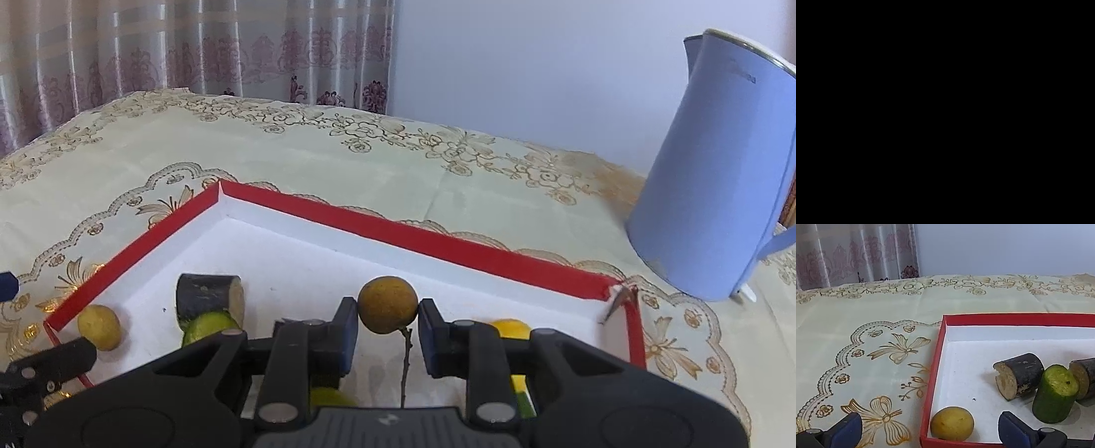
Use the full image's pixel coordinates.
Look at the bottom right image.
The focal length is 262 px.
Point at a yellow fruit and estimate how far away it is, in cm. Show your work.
Pixel: (952, 423)
Edges: (931, 420), (974, 426)
Span in the image = sqrt((974 - 931)^2 + (426 - 420)^2) = 43 px
Actual span: about 3.2 cm
Depth = focal length * actual span / span in the image = 262 * 3.2 / 43 = 19.5 cm
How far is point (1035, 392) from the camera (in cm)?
23.1
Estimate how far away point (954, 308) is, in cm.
41.8
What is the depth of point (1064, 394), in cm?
18.2
